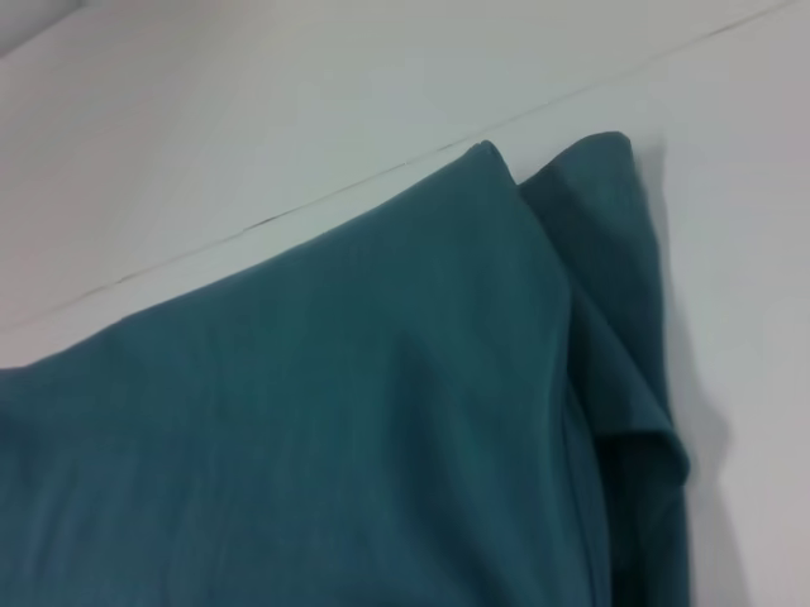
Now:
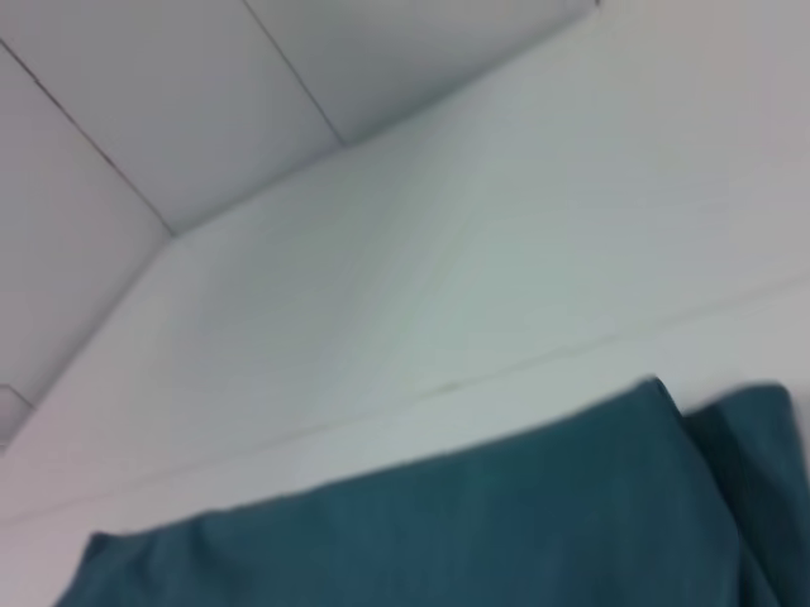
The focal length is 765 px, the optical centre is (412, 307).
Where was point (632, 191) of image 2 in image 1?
out of view
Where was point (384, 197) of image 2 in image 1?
[191, 22]
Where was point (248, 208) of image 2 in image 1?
[37, 49]
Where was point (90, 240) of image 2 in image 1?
out of view
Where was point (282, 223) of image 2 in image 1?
[76, 62]
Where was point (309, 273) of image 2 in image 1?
[108, 115]
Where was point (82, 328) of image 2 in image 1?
out of view
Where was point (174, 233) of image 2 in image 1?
out of view
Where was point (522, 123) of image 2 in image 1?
out of view
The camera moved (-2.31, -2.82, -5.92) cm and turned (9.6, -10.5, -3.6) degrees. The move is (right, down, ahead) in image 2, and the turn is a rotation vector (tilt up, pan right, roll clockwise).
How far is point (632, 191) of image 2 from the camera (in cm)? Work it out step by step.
Same point in image 1: out of view, so can't triangulate
Depth by eye ≈ 55.4 cm
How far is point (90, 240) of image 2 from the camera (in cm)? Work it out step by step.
Same point in image 1: out of view, so can't triangulate
Depth by eye ≈ 119.3 cm
